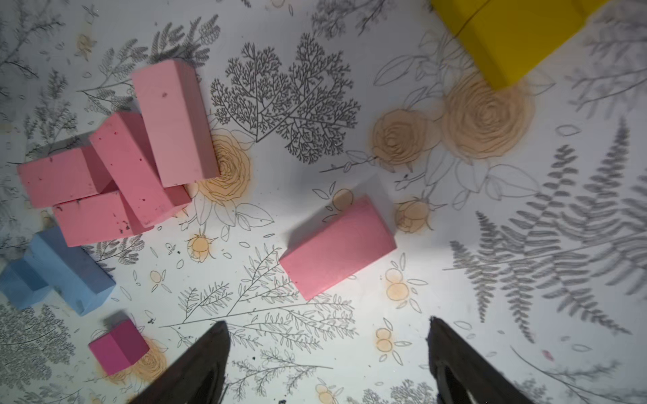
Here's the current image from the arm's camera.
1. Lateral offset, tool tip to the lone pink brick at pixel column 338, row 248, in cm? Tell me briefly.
Best guess: 0.6 centimetres to the right.
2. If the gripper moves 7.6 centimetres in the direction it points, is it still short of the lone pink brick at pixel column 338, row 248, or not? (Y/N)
N
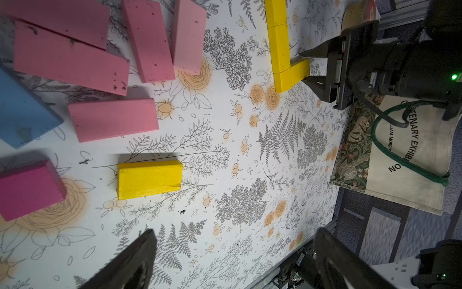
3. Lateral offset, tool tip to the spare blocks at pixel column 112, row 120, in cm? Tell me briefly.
Best guess: 10.2 centimetres to the left.
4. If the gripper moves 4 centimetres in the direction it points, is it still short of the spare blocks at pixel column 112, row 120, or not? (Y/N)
Y
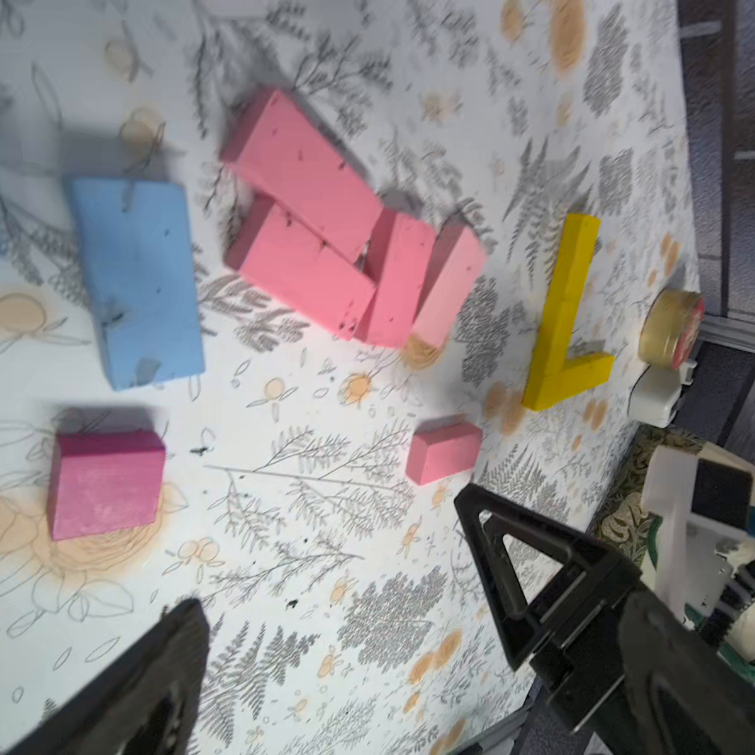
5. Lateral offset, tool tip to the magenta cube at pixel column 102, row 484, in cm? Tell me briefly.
Best guess: 10.2 centimetres to the left.
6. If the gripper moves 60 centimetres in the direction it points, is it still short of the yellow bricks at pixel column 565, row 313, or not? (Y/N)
N
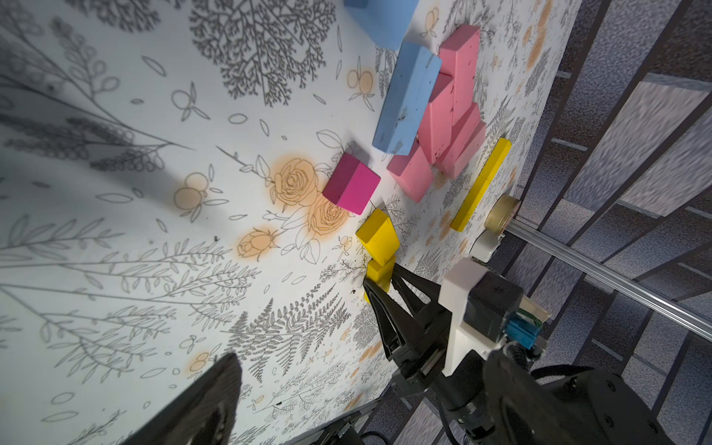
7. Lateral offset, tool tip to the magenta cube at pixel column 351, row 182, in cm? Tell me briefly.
Best guess: 0.5 centimetres to the left.
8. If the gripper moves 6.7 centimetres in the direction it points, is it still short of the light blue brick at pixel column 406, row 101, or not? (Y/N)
Y
